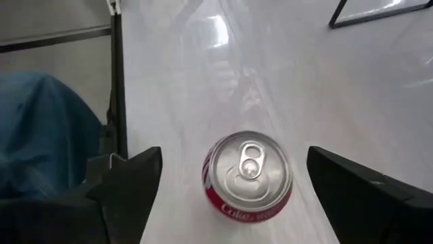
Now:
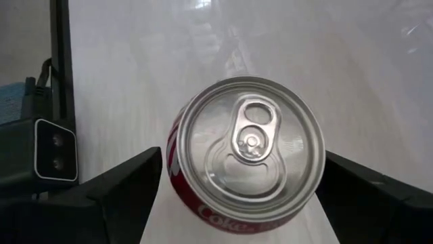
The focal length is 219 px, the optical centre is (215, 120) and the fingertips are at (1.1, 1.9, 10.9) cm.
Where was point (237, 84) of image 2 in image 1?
[241, 135]
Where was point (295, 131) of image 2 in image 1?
[275, 161]
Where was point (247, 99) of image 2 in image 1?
[247, 143]
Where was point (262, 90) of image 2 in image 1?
[256, 138]
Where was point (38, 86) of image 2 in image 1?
[107, 130]
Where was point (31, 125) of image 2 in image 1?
[108, 158]
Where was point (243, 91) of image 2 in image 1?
[245, 139]
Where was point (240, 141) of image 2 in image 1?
[243, 167]
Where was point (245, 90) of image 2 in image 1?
[246, 138]
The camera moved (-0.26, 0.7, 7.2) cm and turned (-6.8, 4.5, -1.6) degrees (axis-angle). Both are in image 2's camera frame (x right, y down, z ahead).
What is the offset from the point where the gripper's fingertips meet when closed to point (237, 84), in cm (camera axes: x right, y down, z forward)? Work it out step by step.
In image 1: (241, 135)
Lens distortion: small
With the camera's turn undone = (241, 135) rotated by (6.8, -4.5, 1.6) degrees = (224, 109)
Disparity in y = 109 - 84 = 25 px
Pixels from centre = 109 - 120 = -11 px
Depth = (focal length * move down - pixels from centre * move ahead) / disparity = (219 * 0.7 - (-11) * 7.2) / 25 = (153.3 - (-79.2)) / 25 = 232.5 / 25 = 9.3 cm
Right of the camera = (x - centre x) * depth / focal length = (237 - 215) * 9.3 / 219 = 0.9 cm
Down from the camera = (y - centre y) * depth / focal length = (84 - 120) * 9.3 / 219 = -1.5 cm
From the fingertips = (right, down, depth) - fingertips = (0.9, -1.5, 9.3) - (1.1, 1.9, 10.9) = (-0.2, -3.4, -1.6) cm
Between the fingers? no
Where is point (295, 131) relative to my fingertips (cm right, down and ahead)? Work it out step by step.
In image 1: (275, 161)
Lens distortion: small
With the camera's turn undone = (275, 161) rotated by (6.8, -4.5, 1.6) degrees = (255, 135)
Disparity in x = 255 - 295 = -40 px
Pixels from centre = 255 - 215 = 40 px
Depth = (focal length * move right - pixels from centre * move ahead) / disparity = (219 * (-0.26) - 40 * 7.2) / (-40) = (-56.94 - 288) / (-40) = -344.94 / (-40) = 8.6 cm
Right of the camera = (x - centre x) * depth / focal length = (295 - 215) * 8.6 / 219 = 3.1 cm
Down from the camera = (y - centre y) * depth / focal length = (131 - 120) * 8.6 / 219 = 0.4 cm
From the fingertips = (right, down, depth) - fingertips = (3.1, 0.4, 8.6) - (1.1, 1.9, 10.9) = (2.0, -1.5, -2.3) cm
Between the fingers? no
